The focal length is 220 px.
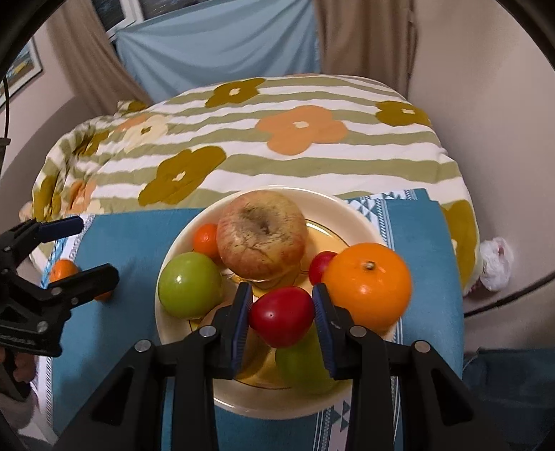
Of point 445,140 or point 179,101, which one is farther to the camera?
point 179,101

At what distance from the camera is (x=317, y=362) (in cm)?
10.9

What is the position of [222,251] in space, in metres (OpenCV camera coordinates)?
(-0.039, 0.018, 0.152)

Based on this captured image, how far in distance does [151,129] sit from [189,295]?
97.3 cm

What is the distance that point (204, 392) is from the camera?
0.045 meters

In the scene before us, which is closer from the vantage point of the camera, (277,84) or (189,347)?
(189,347)

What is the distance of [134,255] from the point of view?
0.234m

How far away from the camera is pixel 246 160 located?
0.583m

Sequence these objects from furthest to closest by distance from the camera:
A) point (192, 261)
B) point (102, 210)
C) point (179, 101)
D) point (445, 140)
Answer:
point (179, 101) → point (445, 140) → point (102, 210) → point (192, 261)

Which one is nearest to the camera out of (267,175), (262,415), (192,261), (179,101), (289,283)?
(262,415)

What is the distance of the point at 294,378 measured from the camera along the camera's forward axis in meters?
0.111

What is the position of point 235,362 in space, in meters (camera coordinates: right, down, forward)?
(-0.015, 0.048, 0.065)

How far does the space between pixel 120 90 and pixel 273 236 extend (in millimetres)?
1779

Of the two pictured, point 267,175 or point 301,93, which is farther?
point 301,93

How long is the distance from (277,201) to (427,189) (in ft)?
1.535

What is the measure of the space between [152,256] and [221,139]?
1.735 ft

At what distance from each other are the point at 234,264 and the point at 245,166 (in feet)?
1.528

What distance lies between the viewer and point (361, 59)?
90.1 cm

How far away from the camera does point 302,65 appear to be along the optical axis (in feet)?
3.619

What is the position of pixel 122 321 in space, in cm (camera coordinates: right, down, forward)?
(-17.8, 10.7, 18.5)

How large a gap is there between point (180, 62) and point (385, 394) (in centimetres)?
164.0

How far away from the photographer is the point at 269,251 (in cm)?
14.5

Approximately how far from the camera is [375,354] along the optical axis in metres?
0.058
